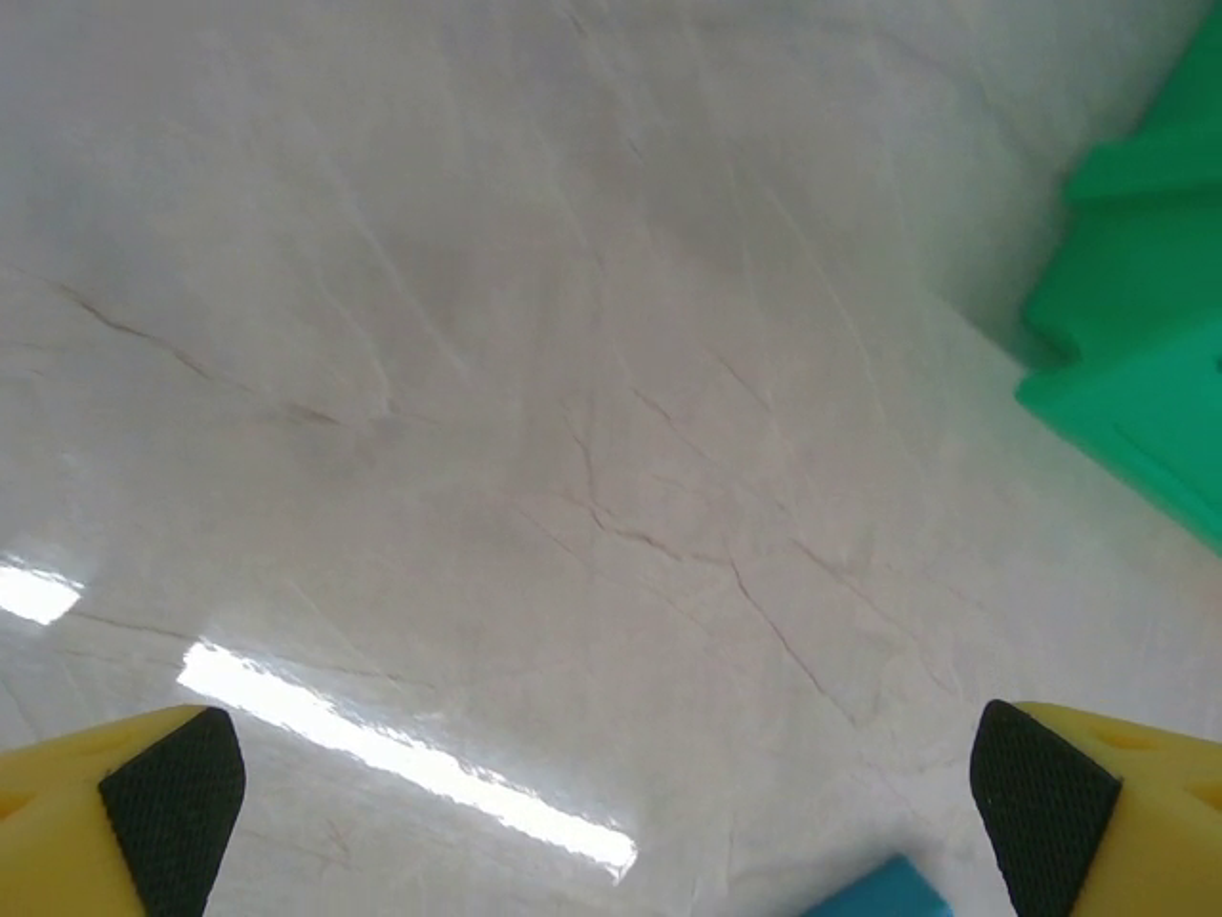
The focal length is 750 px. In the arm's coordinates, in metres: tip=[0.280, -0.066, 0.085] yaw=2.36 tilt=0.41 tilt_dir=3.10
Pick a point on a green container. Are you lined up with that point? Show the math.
Green container: at (1127, 304)
Going straight down, the gripper lands at: (502, 574)
Error right in the image ~ 0.122 m
Error up in the image ~ 0.055 m
Image right, in the arm's axes = (cos(yaw), sin(yaw)) = (cos(2.36), sin(2.36)) = (-0.710, 0.704)
Image up, in the arm's axes = (-sin(yaw), cos(yaw)) = (-0.704, -0.710)
Move = error right * image right + error up * image up = 0.122 * (-0.710, 0.704) + 0.055 * (-0.704, -0.710) = (-0.125, 0.047) m
Target = tip + move = (0.280, -0.066) + (-0.125, 0.047) = (0.155, -0.019) m
Distance to move = sqrt((-0.125)**2 + 0.047**2) = 0.134 m
Lined up (within 0.02 m)? 0.134 >= 0.02, so no
